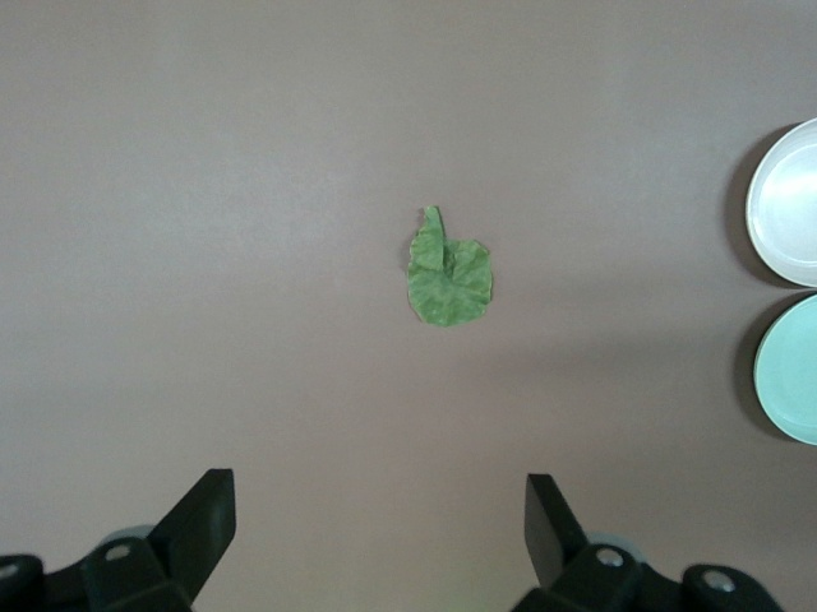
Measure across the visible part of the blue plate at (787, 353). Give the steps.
Physical size ≈ 15.1 cm
Edge pixels: (785, 313), (785, 432)
Size in pixels = 432 - 313 = 119 px
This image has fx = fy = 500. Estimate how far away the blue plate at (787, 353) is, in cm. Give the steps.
Depth = focal length · physical size / size in pixels = 500 · 15.1 / 119 = 63.4 cm
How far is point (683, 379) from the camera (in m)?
0.63
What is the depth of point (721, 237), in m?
0.60
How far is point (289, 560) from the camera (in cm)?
67.2
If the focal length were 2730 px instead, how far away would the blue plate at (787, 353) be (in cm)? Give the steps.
Depth = focal length · physical size / size in pixels = 2730 · 15.1 / 119 = 346.4 cm
